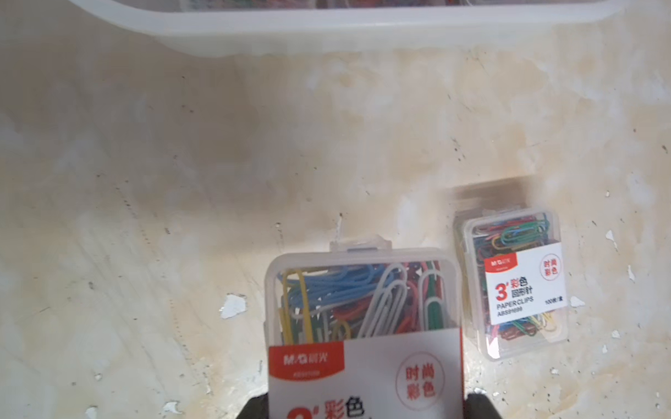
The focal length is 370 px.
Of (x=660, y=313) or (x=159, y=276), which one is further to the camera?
(x=660, y=313)

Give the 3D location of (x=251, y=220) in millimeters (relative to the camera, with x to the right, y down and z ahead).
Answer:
(-41, 5, 186)

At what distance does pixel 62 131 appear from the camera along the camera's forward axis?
0.175m

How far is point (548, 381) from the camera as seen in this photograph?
209 mm

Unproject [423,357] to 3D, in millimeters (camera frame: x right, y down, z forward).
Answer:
(21, 33, 87)

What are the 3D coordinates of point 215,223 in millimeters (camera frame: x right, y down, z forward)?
(-58, 7, 184)

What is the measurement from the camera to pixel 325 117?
0.615 ft

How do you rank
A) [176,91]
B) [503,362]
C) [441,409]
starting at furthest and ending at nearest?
[503,362], [176,91], [441,409]

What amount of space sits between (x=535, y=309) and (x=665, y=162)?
12.6 centimetres

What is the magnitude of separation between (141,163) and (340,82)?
0.101 m

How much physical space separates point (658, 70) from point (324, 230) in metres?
0.214

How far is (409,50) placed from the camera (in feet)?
0.625

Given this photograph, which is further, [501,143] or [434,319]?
[501,143]

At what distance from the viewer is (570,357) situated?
210 mm

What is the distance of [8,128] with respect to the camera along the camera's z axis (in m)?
0.173

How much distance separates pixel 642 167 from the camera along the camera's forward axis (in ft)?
0.679

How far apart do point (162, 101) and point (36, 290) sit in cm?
9.9

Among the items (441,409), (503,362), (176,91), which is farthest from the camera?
(503,362)

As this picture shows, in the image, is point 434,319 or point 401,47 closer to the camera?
point 434,319

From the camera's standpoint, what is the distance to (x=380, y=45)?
17.8 cm

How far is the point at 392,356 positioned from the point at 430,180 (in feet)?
0.408

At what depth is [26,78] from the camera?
0.565ft

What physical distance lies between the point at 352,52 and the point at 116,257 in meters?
0.146
